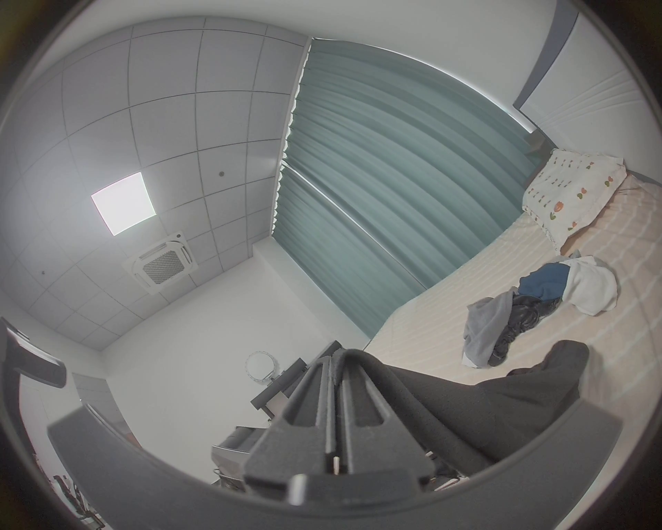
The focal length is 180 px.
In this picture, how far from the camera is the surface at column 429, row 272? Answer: 1738 mm
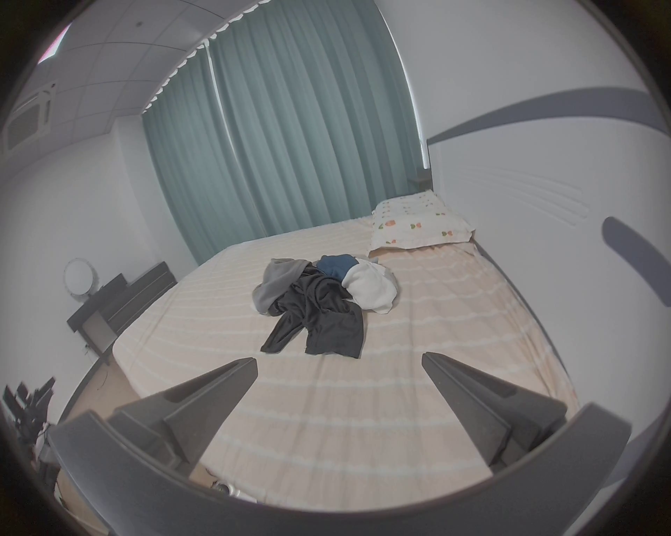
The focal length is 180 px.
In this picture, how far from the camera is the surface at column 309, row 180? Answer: 1557 mm
